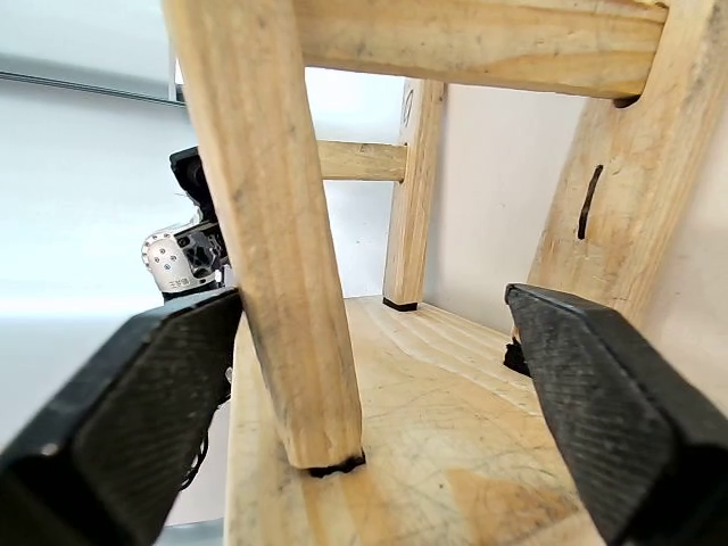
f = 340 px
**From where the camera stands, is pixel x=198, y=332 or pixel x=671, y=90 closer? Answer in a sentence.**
Of pixel x=198, y=332 and pixel x=671, y=90, nearest the camera position is pixel x=198, y=332.

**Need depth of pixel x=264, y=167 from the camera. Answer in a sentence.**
From the lens, pixel x=264, y=167 is about 7.4 cm away.

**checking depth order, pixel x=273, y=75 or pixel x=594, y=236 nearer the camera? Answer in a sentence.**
When pixel x=273, y=75 and pixel x=594, y=236 are compared by distance to the camera, the closer is pixel x=273, y=75.

